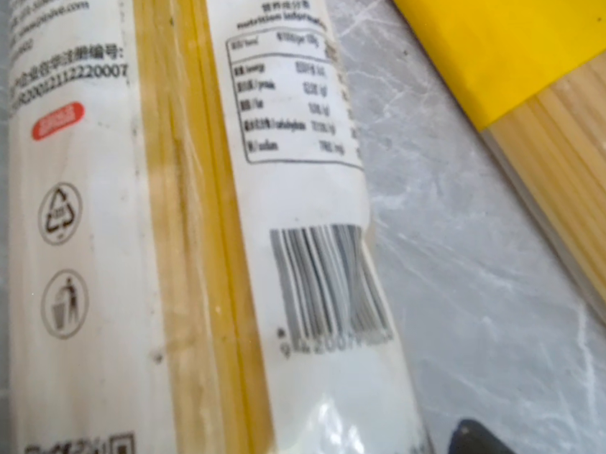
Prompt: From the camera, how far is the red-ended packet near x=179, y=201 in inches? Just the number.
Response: 3.3

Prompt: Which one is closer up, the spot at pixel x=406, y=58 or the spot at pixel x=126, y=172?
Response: spot at pixel x=126, y=172

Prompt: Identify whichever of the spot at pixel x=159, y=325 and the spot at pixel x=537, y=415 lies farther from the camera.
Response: spot at pixel x=537, y=415

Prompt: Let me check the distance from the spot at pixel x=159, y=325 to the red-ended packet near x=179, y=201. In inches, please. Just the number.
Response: 0.8

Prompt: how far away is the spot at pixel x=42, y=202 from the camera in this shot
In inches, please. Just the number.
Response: 3.3

